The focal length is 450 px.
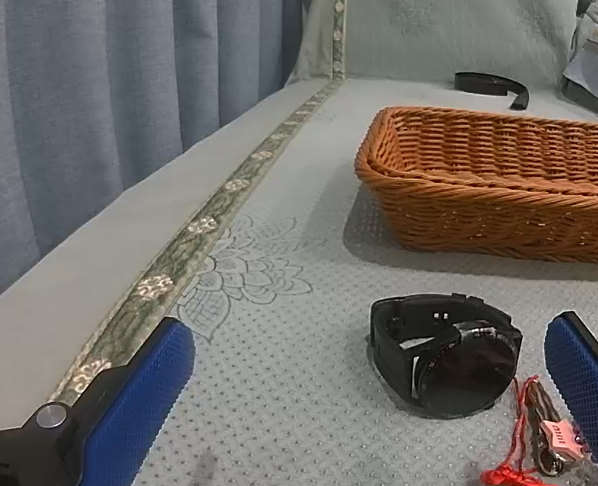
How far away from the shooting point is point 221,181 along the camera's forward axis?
0.448m

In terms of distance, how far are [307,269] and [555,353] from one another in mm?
200

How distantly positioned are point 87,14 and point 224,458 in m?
0.467

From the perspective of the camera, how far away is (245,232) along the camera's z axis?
1.119ft

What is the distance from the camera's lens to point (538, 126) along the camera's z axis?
36.5 centimetres

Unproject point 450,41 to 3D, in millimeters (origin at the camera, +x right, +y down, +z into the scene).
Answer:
(388, -527, 1042)

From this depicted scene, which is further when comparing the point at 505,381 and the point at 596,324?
the point at 596,324

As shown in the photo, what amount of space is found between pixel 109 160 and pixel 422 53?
0.876m

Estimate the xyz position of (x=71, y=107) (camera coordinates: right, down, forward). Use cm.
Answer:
(-26.5, -14.4, 44.8)

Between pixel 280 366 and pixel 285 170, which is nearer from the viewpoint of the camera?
pixel 280 366

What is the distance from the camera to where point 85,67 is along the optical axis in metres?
0.443

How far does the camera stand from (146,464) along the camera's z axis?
164 mm

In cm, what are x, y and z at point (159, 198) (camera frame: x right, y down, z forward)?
(-14.0, -4.1, 43.0)

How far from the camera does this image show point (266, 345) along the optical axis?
227 mm

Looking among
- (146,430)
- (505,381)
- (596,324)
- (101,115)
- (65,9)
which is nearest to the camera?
(146,430)

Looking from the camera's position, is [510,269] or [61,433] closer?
[61,433]

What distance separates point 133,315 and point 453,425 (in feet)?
0.607

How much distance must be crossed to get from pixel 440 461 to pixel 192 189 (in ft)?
1.139

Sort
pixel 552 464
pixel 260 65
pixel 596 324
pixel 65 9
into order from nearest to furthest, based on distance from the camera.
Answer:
pixel 552 464, pixel 596 324, pixel 65 9, pixel 260 65

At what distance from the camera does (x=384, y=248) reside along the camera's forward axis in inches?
11.91

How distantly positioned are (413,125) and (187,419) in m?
0.324

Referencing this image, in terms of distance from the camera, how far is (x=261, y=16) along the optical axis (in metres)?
1.013

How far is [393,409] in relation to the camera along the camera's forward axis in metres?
0.184
